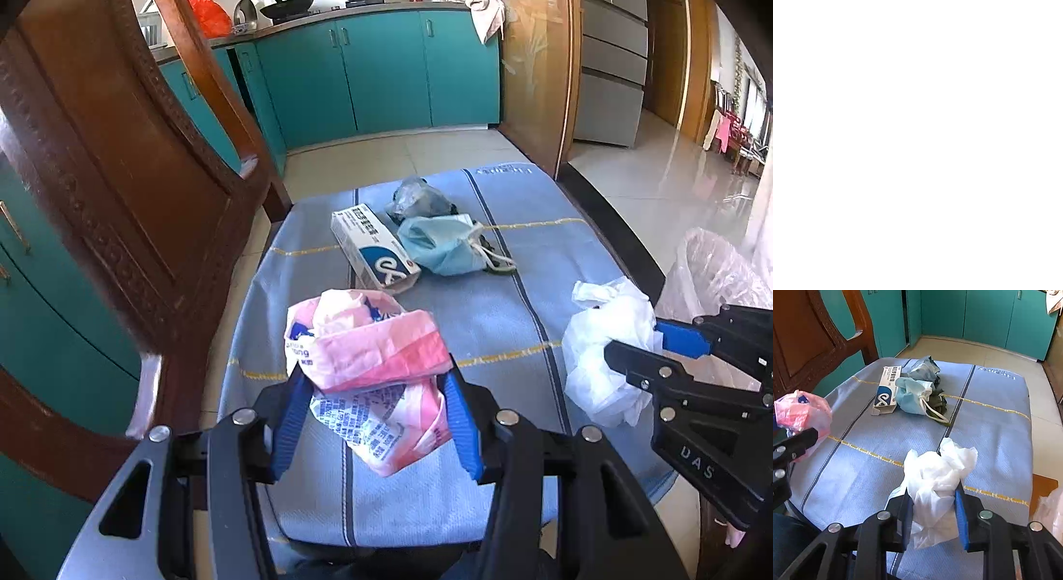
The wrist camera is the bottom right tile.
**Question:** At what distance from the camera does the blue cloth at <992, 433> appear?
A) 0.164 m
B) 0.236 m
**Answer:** B)

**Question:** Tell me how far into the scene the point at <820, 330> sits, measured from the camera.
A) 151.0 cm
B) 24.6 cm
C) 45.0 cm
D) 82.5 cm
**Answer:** B)

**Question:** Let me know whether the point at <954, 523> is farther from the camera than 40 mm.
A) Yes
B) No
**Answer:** A)

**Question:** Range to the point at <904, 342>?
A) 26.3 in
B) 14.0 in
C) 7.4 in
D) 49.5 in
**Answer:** D)

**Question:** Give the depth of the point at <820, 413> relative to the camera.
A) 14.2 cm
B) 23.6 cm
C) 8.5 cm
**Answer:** A)

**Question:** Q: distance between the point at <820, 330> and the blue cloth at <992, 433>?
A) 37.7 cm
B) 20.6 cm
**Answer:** A)

